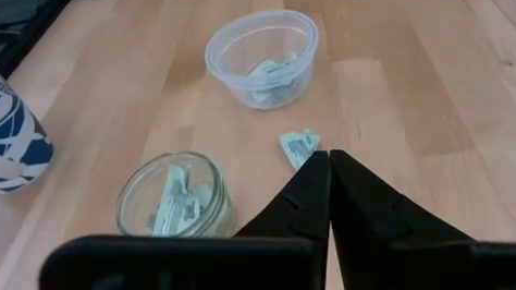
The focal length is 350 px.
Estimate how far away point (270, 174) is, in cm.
28.0
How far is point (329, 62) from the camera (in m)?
0.365
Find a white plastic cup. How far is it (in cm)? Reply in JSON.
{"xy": [274, 35], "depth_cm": 36.3}
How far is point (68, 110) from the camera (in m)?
0.389
